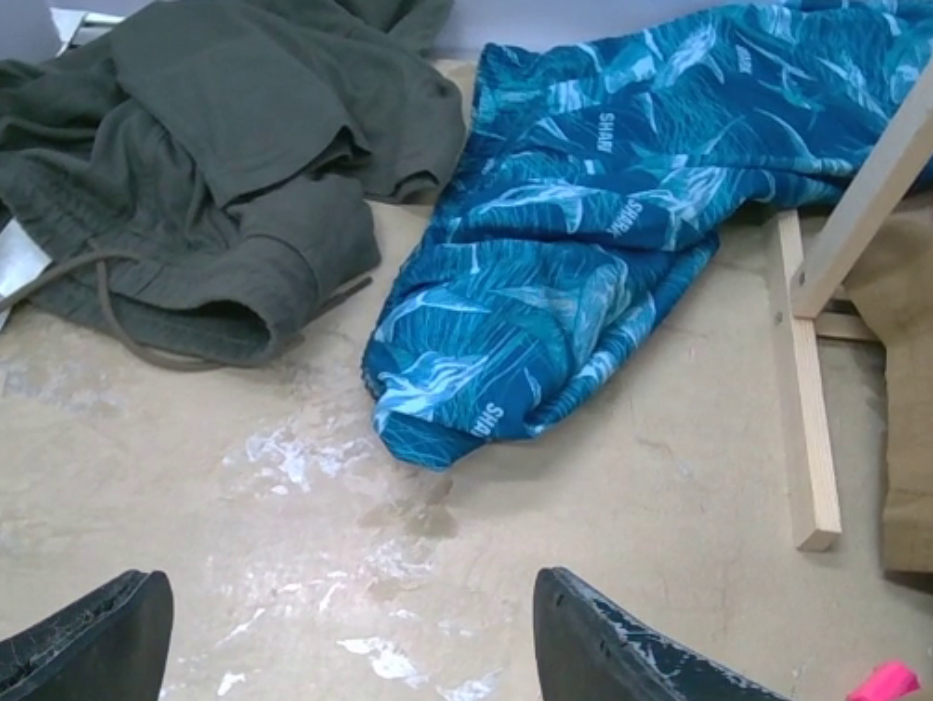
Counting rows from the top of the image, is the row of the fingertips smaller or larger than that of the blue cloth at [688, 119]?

larger

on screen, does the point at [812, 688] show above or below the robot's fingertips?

below

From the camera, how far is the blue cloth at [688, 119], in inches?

18.1

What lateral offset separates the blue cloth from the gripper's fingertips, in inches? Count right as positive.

+7.1

